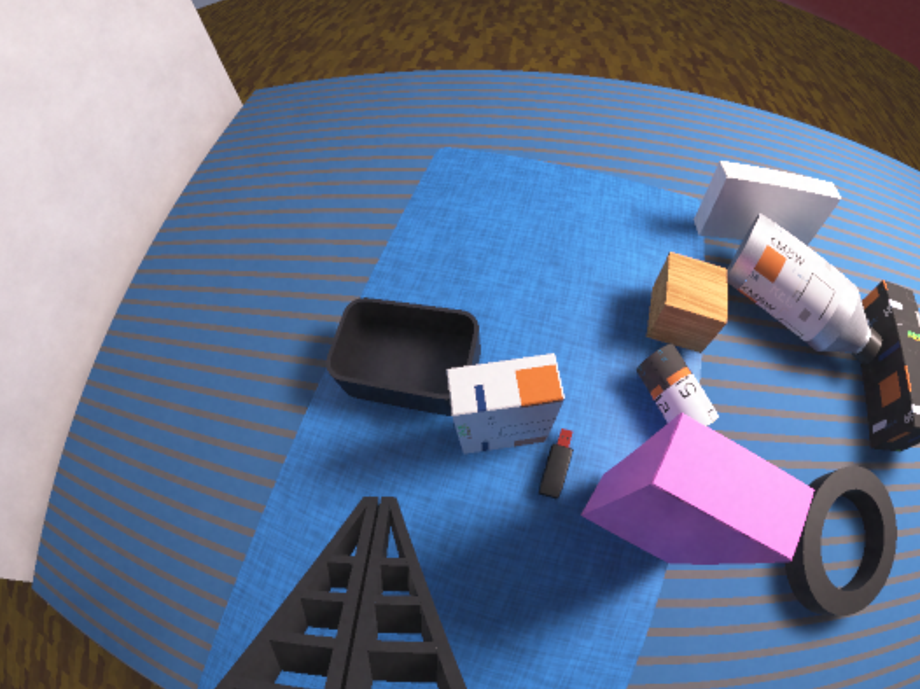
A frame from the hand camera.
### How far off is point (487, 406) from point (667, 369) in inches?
5.5

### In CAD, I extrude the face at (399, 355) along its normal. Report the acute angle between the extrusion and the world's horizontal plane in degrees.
90

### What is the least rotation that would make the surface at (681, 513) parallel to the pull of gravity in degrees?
0

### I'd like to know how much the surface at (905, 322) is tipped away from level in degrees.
1

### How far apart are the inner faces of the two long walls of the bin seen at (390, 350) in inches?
2.3

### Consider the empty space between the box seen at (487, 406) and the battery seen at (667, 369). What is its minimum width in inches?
2.9

